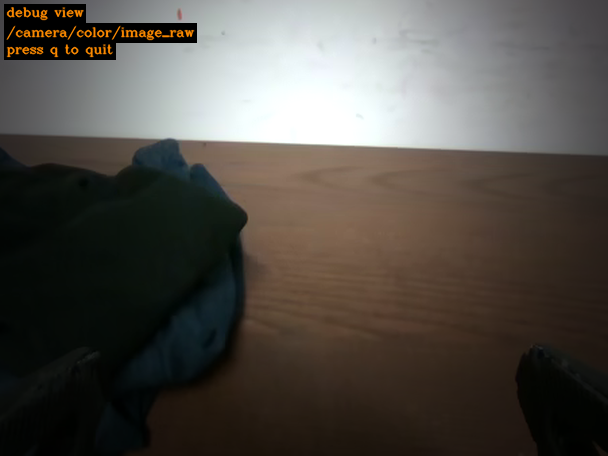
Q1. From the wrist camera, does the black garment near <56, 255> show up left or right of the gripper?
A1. left

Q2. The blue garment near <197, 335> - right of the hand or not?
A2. no

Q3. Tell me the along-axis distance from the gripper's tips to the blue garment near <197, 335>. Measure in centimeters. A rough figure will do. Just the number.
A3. 12

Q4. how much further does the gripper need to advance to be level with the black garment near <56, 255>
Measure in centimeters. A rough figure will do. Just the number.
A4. 13

